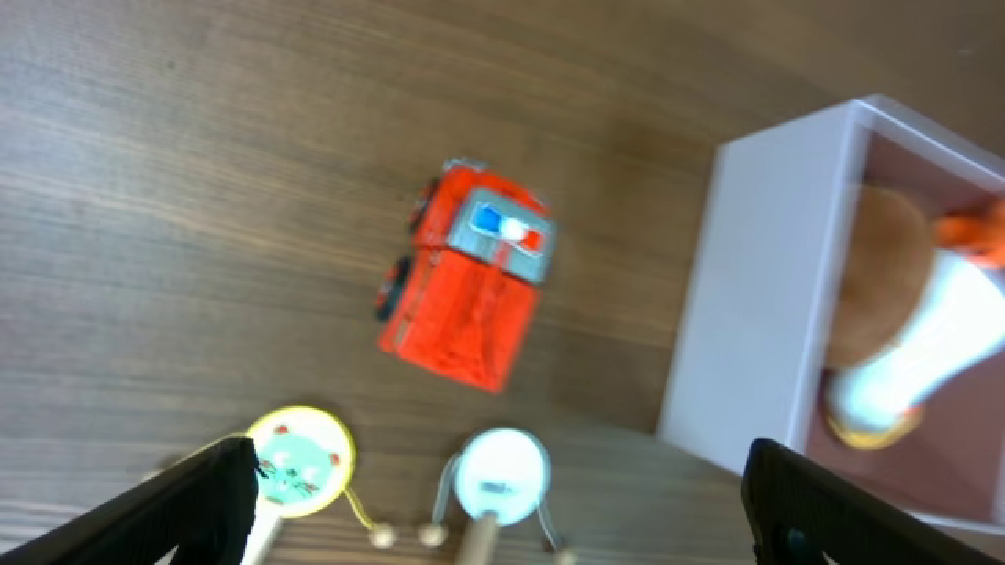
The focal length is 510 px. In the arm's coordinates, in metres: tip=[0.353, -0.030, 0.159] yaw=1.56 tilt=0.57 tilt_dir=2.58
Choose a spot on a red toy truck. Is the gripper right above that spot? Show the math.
Red toy truck: pixel (459, 291)
Where the gripper would land: (392, 357)
Error right in the picture ≈ 0.018 m
Error up in the picture ≈ 0.033 m
Picture right, in the arm's axes = (cos(yaw), sin(yaw)) = (cos(1.56), sin(1.56)) = (0.011, 1.000)
Picture up, in the arm's axes = (-sin(yaw), cos(yaw)) = (-1.000, 0.011)
Move = error right × picture right + error up × picture up = 0.018 × (0.011, 1.000) + 0.033 × (-1.000, 0.011) = (-0.033, 0.018) m
New position = tip + move = (0.353, -0.030) + (-0.033, 0.018) = (0.320, -0.012) m
Length of the move = √((-0.033)² + 0.018²) = 0.038 m
Lined up (within 0.02 m)? 0.038 ≥ 0.02, so no
